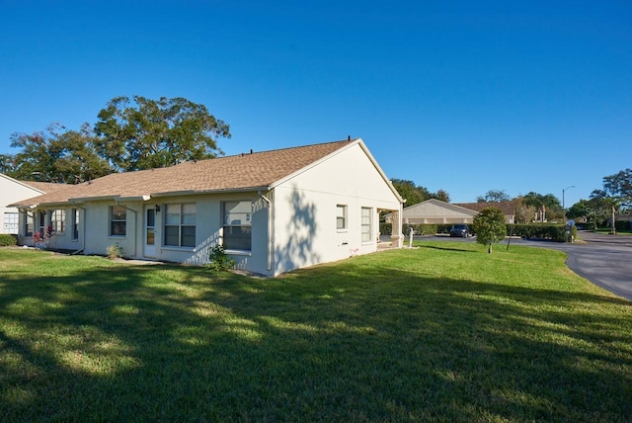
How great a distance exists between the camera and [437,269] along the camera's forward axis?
12344 mm

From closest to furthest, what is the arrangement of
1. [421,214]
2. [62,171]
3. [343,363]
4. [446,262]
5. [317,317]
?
[343,363]
[317,317]
[446,262]
[62,171]
[421,214]

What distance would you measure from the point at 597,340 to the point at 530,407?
283 cm

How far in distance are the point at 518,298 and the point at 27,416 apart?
837cm

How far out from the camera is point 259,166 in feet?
46.1

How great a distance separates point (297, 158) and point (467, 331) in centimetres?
985

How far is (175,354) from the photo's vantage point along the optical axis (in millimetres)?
4547

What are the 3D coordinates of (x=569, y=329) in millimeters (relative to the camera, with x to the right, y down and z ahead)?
(4000, 1863, 5715)

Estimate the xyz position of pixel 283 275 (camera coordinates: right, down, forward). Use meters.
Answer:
(-0.98, 1.94, 11.01)

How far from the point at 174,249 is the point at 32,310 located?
7.09m

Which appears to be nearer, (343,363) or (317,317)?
(343,363)

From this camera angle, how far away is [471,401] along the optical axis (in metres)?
3.42

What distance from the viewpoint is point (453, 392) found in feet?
11.8

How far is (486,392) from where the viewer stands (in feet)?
11.8

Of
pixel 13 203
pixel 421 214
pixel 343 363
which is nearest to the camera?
pixel 343 363

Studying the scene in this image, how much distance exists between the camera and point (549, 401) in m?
3.42

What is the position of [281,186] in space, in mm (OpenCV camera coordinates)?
(-1061, -784, 11266)

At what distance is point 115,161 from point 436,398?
4208 cm

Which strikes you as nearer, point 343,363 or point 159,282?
point 343,363

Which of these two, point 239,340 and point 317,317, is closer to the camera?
point 239,340

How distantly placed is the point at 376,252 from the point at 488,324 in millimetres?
11838

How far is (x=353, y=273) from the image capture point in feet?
36.7

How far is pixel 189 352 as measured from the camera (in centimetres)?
461
